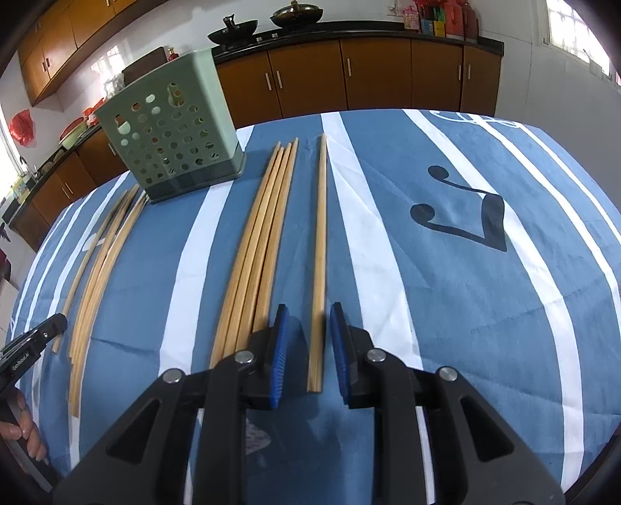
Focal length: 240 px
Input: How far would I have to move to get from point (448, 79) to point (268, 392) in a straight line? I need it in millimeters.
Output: 1673
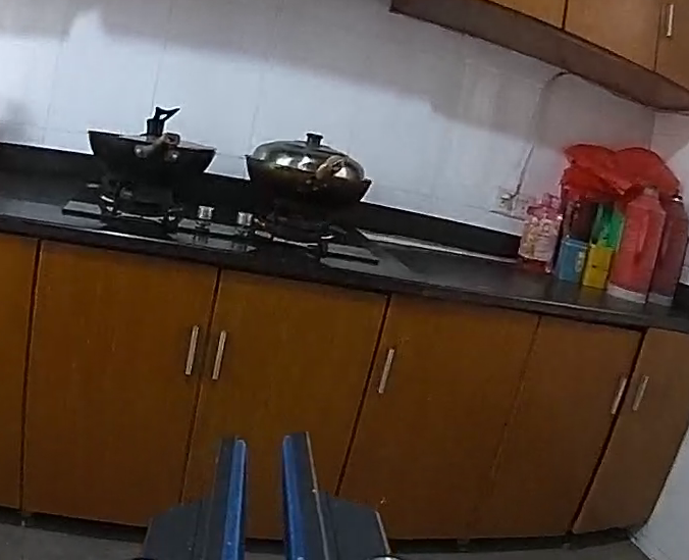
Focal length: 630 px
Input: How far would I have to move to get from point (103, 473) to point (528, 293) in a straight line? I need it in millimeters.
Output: 1121
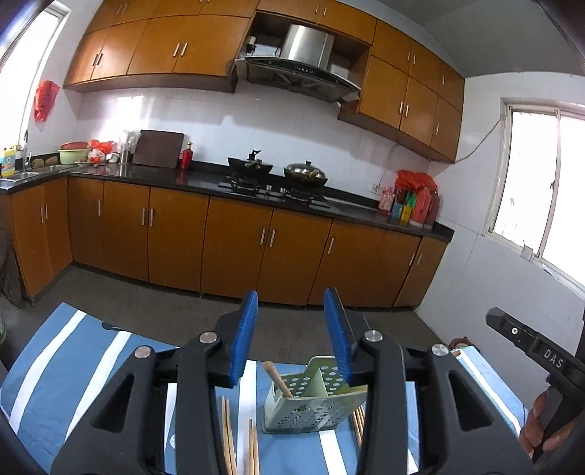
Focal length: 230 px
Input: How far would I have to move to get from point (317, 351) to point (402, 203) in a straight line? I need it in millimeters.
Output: 1482
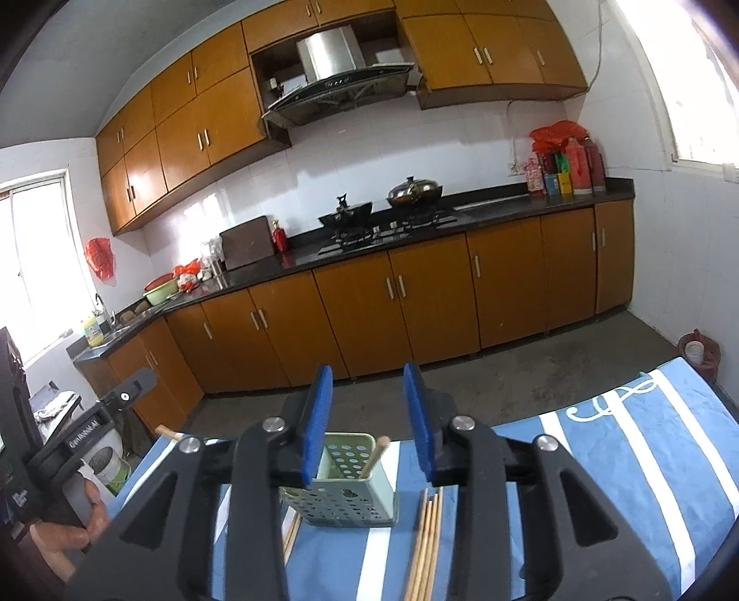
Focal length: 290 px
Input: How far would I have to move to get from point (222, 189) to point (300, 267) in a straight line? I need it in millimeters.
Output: 1063
